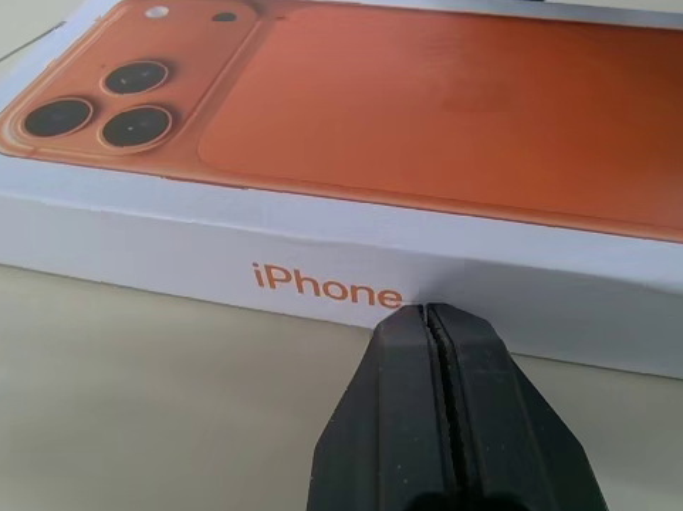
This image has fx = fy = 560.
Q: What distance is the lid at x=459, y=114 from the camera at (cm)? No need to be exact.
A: about 11 centimeters
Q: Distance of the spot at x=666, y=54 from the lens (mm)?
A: about 125 millimeters
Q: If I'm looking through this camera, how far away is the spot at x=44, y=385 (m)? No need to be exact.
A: about 0.11 meters
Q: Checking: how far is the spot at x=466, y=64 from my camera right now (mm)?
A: about 125 millimeters
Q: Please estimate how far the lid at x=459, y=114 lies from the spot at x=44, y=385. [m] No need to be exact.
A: about 0.10 meters
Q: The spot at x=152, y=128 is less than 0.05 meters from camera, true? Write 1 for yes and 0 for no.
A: 0
